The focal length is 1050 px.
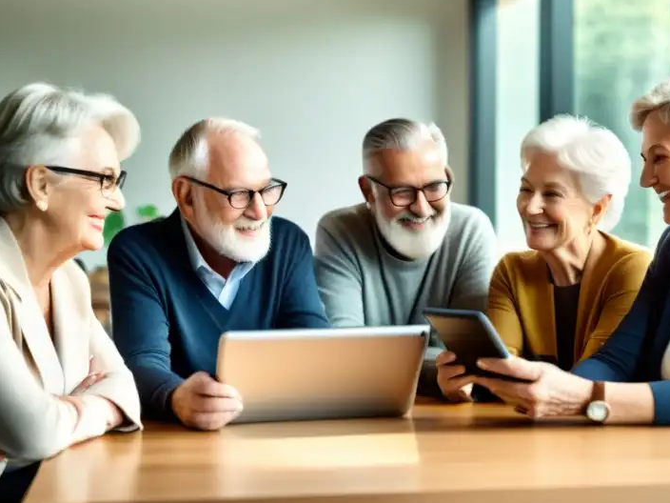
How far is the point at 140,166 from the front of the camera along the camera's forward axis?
6.56 metres

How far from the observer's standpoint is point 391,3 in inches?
269

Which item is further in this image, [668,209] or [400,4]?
[400,4]

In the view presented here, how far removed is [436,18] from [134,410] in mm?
5551

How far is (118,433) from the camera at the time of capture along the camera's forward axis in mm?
1719

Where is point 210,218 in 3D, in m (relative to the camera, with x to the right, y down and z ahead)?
(-0.26, -0.07, 2.19)

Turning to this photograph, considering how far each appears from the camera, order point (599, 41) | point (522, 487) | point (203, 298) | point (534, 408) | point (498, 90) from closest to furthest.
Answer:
1. point (522, 487)
2. point (534, 408)
3. point (203, 298)
4. point (599, 41)
5. point (498, 90)

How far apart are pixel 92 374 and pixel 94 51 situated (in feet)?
16.7

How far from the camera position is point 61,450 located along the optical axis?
5.12ft

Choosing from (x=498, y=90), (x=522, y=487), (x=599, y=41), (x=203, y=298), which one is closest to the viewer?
(x=522, y=487)

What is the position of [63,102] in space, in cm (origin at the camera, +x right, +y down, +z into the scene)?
(-46, -25, 178)

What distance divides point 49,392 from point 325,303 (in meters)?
0.96

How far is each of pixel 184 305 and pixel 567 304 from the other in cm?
82

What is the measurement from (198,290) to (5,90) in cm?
478

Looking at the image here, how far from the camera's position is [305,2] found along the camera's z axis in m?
6.76

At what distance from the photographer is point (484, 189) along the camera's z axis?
6.59m

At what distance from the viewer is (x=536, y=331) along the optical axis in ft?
7.46

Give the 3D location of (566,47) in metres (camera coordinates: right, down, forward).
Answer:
(1.12, -0.99, 5.05)

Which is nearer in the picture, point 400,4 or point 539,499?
point 539,499

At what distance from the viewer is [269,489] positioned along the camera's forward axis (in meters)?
1.32

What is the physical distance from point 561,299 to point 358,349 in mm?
695

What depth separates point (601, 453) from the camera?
152 centimetres

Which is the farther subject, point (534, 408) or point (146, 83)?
point (146, 83)
